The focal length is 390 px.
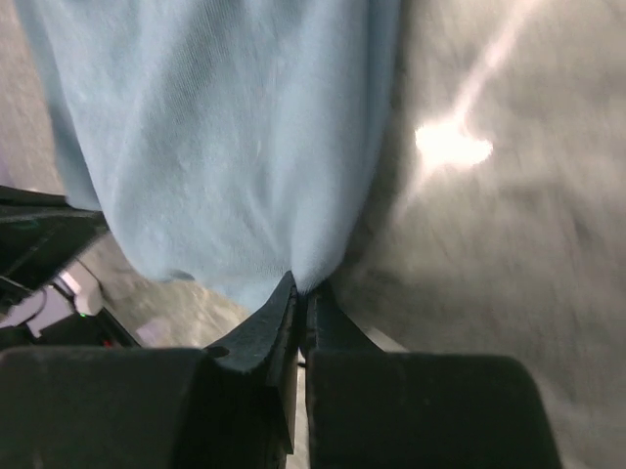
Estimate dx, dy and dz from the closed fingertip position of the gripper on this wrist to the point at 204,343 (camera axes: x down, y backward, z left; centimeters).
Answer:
(6.2, -12.8, 7.9)

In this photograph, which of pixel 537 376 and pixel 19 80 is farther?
pixel 19 80

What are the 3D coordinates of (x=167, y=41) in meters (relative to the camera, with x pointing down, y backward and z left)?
(-0.062, -0.124, 0.050)

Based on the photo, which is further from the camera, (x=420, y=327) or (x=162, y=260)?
(x=162, y=260)

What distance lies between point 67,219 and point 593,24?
28.8 cm

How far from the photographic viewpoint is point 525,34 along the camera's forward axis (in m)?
0.074

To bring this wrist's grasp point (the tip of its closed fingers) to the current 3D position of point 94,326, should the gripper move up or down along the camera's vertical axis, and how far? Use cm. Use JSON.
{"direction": "down", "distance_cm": 10.5}

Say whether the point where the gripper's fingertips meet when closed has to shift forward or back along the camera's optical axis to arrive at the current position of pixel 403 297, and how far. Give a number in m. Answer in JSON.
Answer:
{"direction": "back", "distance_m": 0.025}

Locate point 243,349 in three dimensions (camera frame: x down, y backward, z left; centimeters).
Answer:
(2.3, -7.5, 1.5)

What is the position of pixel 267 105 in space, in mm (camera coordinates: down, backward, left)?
(-40, -119, 17)

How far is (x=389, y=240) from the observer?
11.9cm

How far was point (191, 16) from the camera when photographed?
11.6cm

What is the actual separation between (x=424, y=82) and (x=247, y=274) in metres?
0.104

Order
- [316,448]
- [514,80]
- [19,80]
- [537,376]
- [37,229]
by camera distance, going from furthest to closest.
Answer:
1. [19,80]
2. [37,229]
3. [537,376]
4. [514,80]
5. [316,448]

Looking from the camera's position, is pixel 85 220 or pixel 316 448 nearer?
pixel 316 448

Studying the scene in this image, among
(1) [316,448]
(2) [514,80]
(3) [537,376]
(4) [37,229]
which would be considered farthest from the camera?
(4) [37,229]

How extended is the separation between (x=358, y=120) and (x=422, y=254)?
1.68 inches

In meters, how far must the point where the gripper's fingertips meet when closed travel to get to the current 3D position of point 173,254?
0.067

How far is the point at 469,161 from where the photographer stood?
0.091 metres

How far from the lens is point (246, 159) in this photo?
134 mm

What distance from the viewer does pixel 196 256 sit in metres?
0.169

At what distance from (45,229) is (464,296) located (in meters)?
0.265

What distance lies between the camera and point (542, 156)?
8.1 cm

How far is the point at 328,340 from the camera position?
0.266ft

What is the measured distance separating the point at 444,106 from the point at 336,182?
0.108ft

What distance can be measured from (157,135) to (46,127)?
26.3 cm

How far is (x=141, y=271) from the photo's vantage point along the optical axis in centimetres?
19.3
